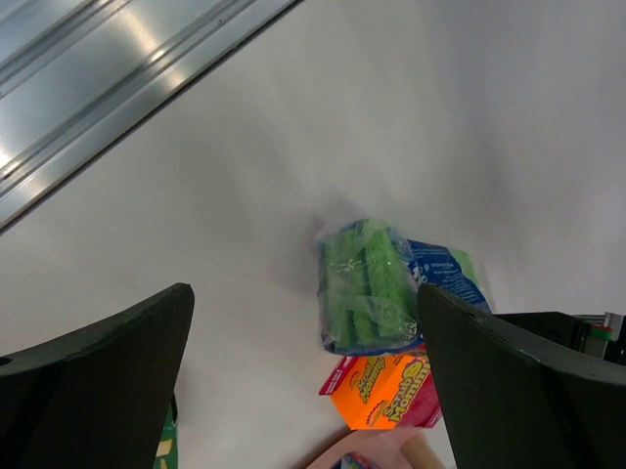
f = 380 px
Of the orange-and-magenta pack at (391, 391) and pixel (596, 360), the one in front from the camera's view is pixel (596, 360).
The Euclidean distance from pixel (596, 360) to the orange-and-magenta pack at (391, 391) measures 29.3 cm.
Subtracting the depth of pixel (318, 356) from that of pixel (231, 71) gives -14.0 cm.
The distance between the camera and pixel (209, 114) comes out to 20.8 cm.
